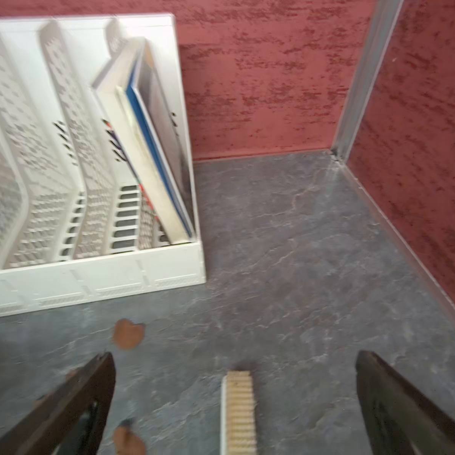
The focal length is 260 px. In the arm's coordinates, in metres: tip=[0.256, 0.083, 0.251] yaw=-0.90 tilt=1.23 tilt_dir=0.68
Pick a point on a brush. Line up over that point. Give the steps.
Brush: pixel (237, 410)
Where the gripper would land: (239, 443)
Gap right in the image ~ -0.002 m
Gap up in the image ~ 0.025 m
Image right, in the arm's axes = (cos(yaw), sin(yaw)) = (cos(-0.90), sin(-0.90)) = (0.622, -0.783)
Image up, in the arm's axes = (-sin(yaw), cos(yaw)) = (0.783, 0.622)
Move = gap right * image right + gap up * image up = -0.002 * (0.622, -0.783) + 0.025 * (0.783, 0.622) = (0.018, 0.017) m
Goal = tip + move = (0.256, 0.083) + (0.018, 0.017) = (0.274, 0.100) m
Length of the move = sqrt(0.018**2 + 0.017**2) = 0.025 m
Already lined up (within 0.02 m)? 0.025 >= 0.02, so no
